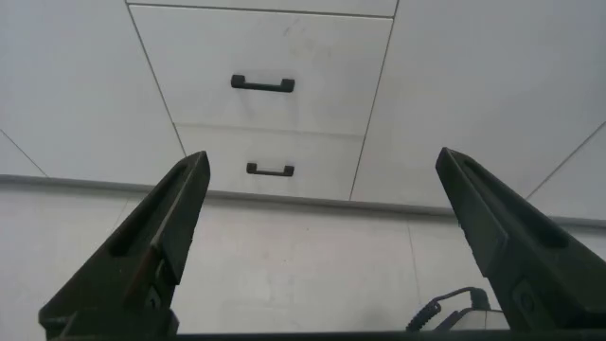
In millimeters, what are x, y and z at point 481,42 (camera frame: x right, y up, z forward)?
(251, 185, 427)

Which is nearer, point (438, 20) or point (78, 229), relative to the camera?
point (438, 20)

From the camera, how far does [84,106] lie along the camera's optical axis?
1.861ft

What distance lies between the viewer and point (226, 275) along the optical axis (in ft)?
2.38

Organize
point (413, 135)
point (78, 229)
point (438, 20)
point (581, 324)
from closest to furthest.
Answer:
point (581, 324), point (438, 20), point (413, 135), point (78, 229)

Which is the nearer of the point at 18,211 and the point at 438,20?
the point at 438,20

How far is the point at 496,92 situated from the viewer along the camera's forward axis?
48.8cm

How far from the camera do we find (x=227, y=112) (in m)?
0.56

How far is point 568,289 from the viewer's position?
67 mm

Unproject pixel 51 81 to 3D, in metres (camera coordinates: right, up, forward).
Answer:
(-0.431, 0.160, 0.529)

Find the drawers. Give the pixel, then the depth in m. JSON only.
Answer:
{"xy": [263, 85], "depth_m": 0.486}

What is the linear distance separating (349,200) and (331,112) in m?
0.27

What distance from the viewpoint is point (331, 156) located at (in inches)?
24.55

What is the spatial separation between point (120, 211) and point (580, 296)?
924 mm

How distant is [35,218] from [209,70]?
0.68 m

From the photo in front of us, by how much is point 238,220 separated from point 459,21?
0.64 m

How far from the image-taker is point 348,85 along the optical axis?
49.5 centimetres

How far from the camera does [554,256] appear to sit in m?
0.07
